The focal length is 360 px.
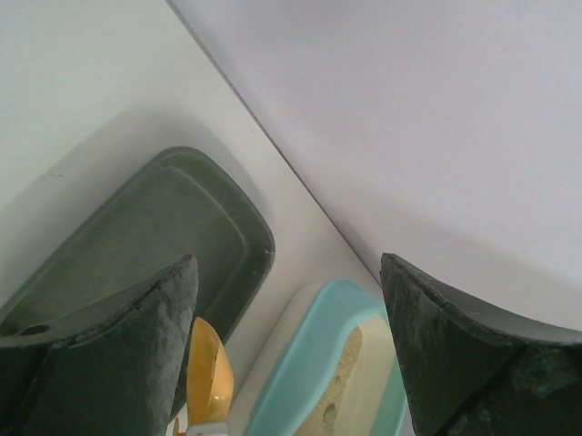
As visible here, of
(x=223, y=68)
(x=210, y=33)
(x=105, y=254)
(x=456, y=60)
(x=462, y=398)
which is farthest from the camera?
(x=223, y=68)

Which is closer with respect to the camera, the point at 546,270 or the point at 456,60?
the point at 456,60

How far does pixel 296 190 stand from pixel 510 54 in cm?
43.1

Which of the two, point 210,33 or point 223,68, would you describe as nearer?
point 210,33

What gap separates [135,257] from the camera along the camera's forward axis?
1.629 feet

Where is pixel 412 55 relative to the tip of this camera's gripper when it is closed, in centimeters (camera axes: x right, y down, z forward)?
(14.4, -21.4, 27.1)

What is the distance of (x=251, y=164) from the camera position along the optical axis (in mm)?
642

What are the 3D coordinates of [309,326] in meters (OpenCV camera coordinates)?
(0.027, 0.183, 0.598)

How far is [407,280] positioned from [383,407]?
0.742m

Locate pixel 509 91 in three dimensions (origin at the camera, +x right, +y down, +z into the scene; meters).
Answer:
(0.243, -0.143, 0.394)

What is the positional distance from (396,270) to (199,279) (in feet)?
1.580

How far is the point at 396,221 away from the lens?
2.233ft

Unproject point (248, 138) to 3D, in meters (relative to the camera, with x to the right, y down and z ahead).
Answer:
(-0.081, -0.144, 0.638)

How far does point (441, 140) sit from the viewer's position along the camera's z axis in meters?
0.489

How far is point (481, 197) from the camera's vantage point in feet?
1.744

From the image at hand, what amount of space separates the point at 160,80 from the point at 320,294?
1.423 feet

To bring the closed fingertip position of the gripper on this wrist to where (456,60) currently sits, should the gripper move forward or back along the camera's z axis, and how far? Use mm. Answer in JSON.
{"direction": "forward", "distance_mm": 250}

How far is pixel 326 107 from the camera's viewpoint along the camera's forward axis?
0.552 metres

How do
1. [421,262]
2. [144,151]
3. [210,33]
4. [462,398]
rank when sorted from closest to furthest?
[462,398], [144,151], [210,33], [421,262]

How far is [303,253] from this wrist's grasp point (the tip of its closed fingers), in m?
0.580

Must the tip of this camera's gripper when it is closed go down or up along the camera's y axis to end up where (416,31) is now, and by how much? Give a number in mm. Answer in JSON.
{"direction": "up", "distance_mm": 230}

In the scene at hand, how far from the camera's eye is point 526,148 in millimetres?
436

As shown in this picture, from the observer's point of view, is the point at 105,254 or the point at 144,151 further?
the point at 144,151

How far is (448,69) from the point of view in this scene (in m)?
0.410

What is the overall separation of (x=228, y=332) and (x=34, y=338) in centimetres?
49.0

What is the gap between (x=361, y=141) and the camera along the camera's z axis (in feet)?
1.863

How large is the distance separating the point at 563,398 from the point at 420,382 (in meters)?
0.055
